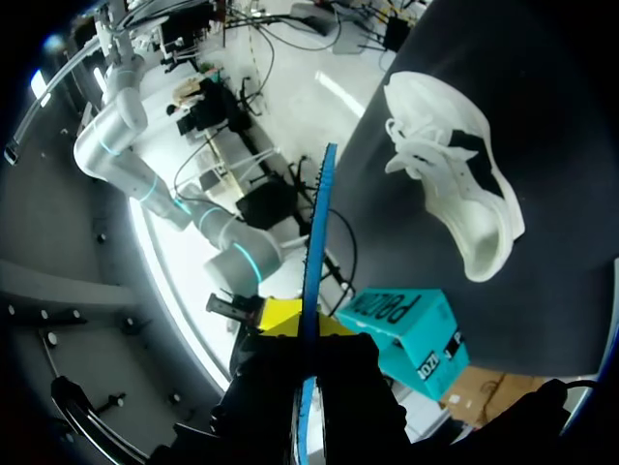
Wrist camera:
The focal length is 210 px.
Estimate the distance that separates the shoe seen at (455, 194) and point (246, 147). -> 401 cm
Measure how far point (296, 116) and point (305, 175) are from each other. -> 78 cm
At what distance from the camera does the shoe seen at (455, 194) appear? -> 17 cm
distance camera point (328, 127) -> 157 cm
